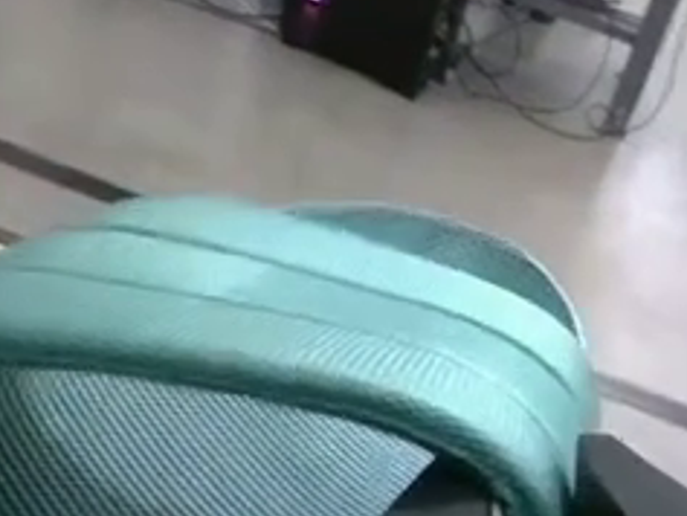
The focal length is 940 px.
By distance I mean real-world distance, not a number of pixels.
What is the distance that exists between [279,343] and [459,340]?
2.1 cm

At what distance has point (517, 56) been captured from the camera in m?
3.001

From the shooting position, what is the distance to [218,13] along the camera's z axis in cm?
278.2

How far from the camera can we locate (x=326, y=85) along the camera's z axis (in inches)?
101.09

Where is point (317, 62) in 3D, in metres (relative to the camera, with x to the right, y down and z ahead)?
(-0.063, -0.542, 2.677)

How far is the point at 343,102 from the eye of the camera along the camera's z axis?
2.518 meters

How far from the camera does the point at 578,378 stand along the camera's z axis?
0.364ft

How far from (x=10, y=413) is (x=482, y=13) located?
2.965 m

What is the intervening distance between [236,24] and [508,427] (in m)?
2.766

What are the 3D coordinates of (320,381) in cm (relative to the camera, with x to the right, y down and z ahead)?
(-0.2, 1.2, 9.2)

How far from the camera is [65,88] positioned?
2255 mm

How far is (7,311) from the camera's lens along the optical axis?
0.338 feet

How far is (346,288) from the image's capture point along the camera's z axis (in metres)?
0.115

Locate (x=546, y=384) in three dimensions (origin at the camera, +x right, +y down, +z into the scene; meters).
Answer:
(0.023, 0.014, 0.103)

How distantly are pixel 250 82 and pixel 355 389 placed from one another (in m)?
2.449

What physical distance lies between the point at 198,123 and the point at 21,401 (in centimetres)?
217.5

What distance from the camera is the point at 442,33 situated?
8.499ft
